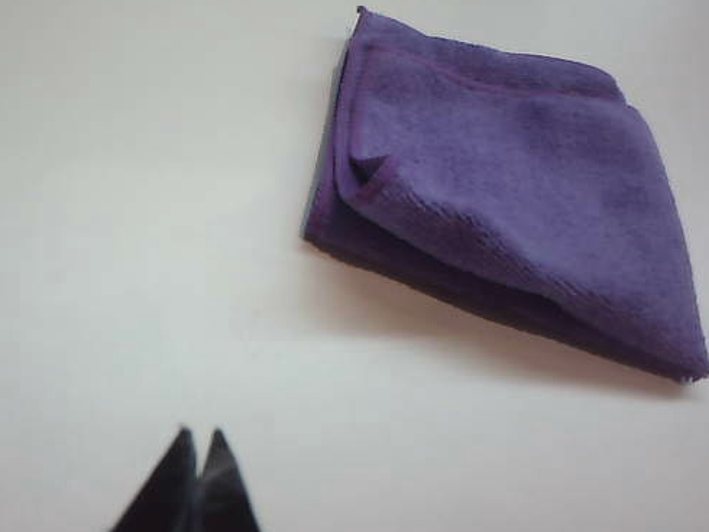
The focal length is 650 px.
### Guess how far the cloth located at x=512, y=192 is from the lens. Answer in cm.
About 27.0 cm

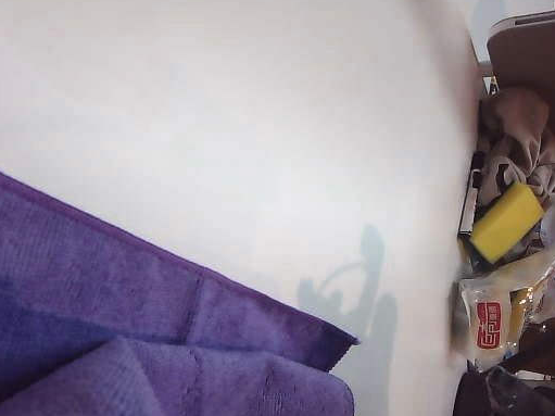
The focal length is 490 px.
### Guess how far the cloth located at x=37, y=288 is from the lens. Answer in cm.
About 16.5 cm

